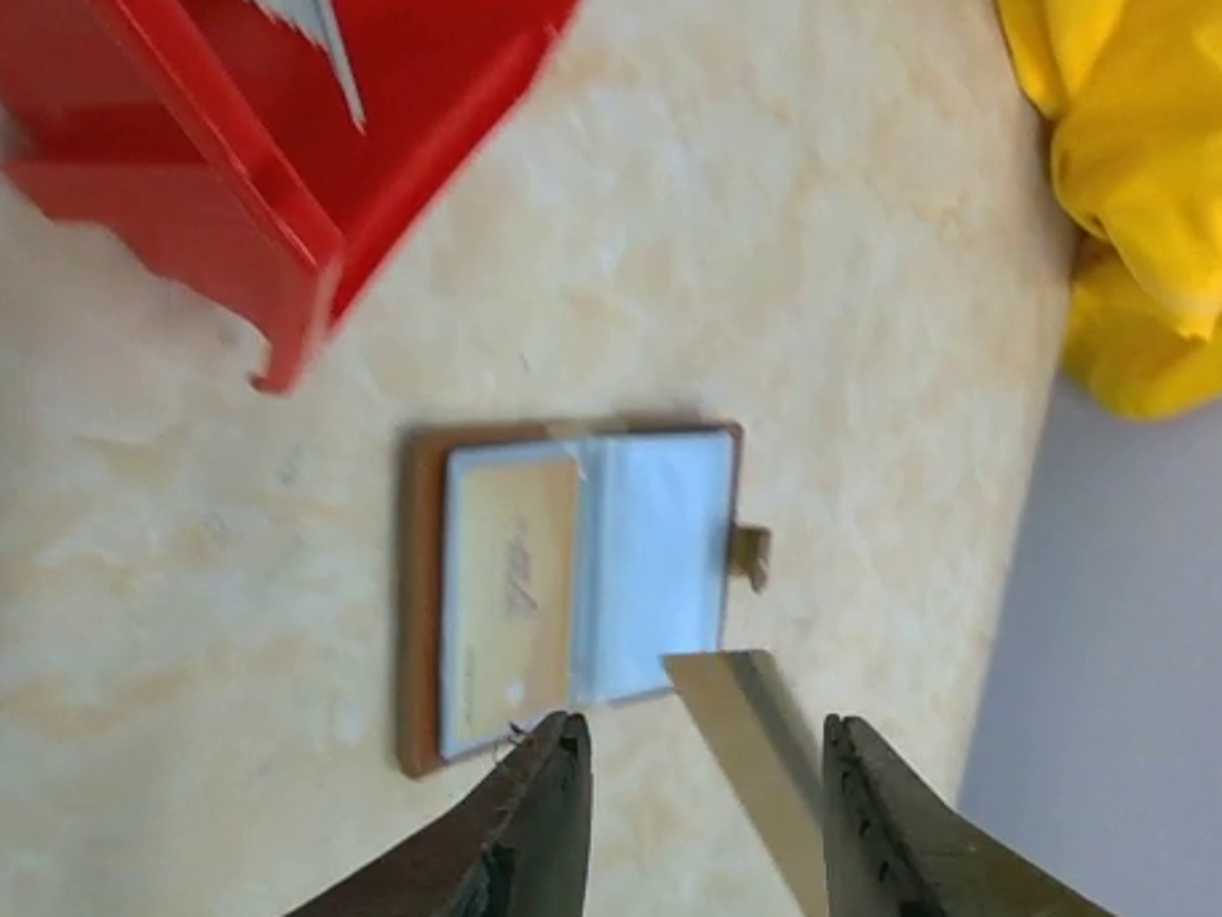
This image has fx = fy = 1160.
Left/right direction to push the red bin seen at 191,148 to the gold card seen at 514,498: right.
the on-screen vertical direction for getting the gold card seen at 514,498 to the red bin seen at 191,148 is up
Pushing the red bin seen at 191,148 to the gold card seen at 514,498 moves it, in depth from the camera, farther
